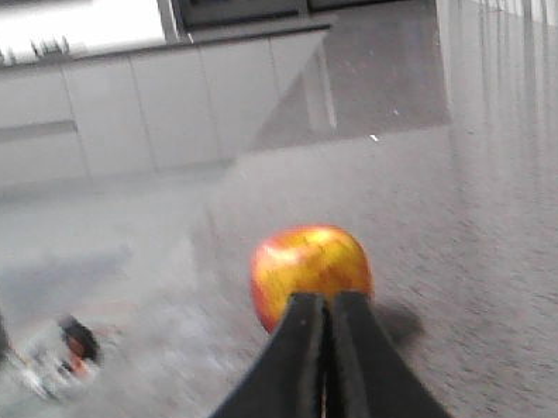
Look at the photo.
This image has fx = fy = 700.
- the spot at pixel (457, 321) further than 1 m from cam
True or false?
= False
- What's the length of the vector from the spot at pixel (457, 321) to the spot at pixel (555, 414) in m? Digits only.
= 0.10
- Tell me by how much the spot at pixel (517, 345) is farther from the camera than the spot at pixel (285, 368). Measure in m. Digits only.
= 0.29
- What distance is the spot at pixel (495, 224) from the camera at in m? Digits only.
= 0.55
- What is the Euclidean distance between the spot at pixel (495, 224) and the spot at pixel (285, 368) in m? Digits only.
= 0.49
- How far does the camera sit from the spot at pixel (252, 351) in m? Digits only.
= 0.43
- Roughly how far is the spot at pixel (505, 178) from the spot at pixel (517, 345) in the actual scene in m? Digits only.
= 0.31
